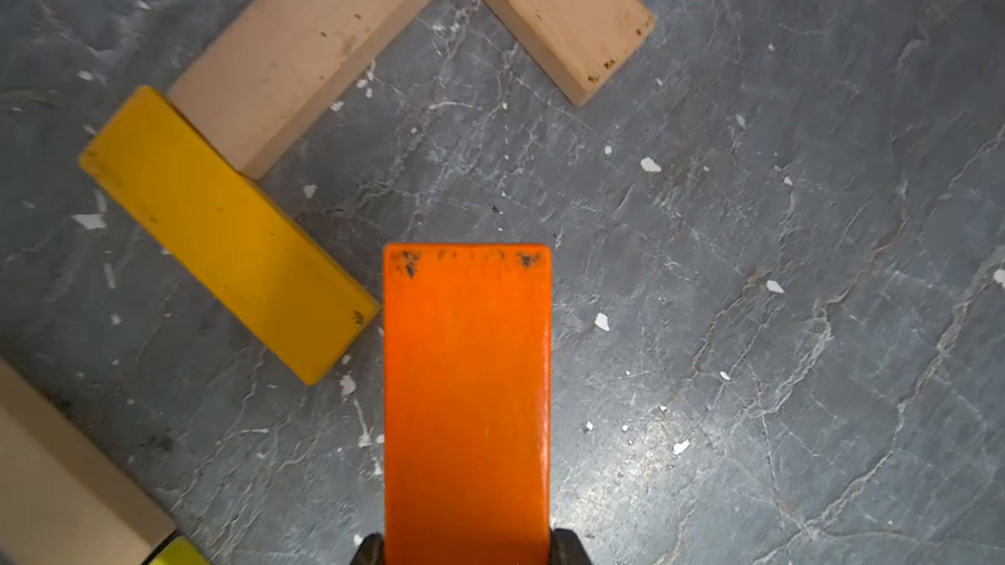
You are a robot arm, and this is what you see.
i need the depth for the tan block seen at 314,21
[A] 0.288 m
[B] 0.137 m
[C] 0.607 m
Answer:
B
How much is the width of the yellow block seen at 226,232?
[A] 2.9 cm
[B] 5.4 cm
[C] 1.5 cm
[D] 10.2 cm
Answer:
A
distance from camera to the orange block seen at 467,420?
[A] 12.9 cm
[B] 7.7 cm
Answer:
B
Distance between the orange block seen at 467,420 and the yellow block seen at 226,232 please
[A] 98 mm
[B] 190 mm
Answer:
A
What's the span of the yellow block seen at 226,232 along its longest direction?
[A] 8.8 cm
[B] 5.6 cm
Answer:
A
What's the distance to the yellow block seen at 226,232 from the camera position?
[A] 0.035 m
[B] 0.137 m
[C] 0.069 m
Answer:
B
